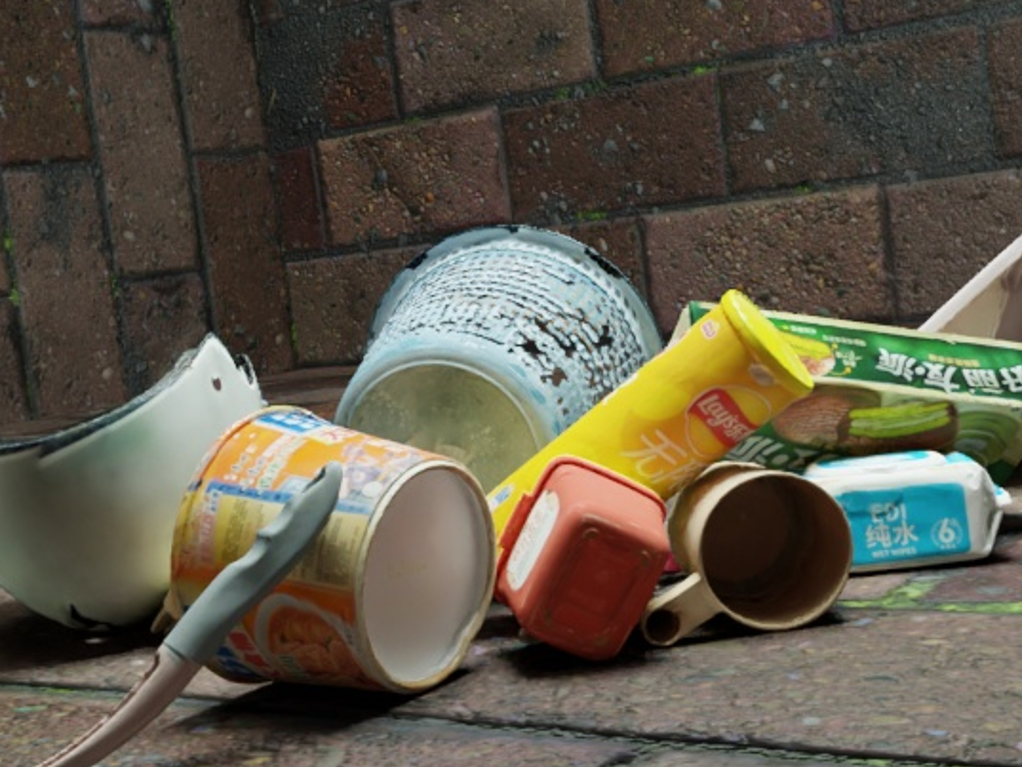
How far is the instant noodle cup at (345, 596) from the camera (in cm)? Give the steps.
Opposite edges: (171, 549), (496, 549)
True size across the line of sight ≈ 16.9 cm
Size in pixels = 496 - 171 = 325 px
Focal length ≈ 1750 px
Depth = focal length · true size / size in pixels = 1750 · 16.9 / 325 = 91.0 cm
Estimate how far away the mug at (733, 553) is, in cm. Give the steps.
Opposite edges: (670, 547), (852, 547)
True size across the line of sight ≈ 10.1 cm
Size in pixels = 852 - 670 = 182 px
Depth = focal length · true size / size in pixels = 1750 · 10.1 / 182 = 97.1 cm
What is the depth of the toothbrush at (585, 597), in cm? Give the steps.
Opposite edges: (517, 616), (659, 590)
True size across the line of sight ≈ 8.5 cm
Size in pixels = √((659 - 517)² + (616 - 590)²) = 144 px
Depth = focal length · true size / size in pixels = 1750 · 8.5 / 144 = 103.3 cm
